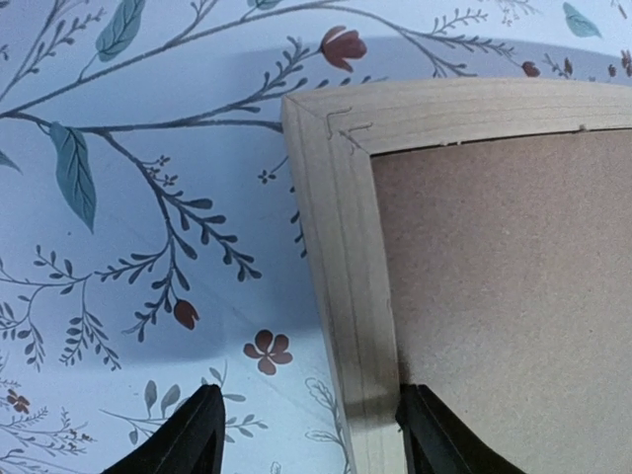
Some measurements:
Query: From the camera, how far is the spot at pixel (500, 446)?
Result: about 4.3 in
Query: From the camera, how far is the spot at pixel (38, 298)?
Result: about 3.8 in
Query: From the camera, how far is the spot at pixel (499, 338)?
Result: about 3.8 in
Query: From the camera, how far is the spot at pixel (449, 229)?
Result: about 3.5 in
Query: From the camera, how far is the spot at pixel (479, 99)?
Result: about 3.2 in
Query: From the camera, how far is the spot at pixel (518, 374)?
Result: about 4.0 in
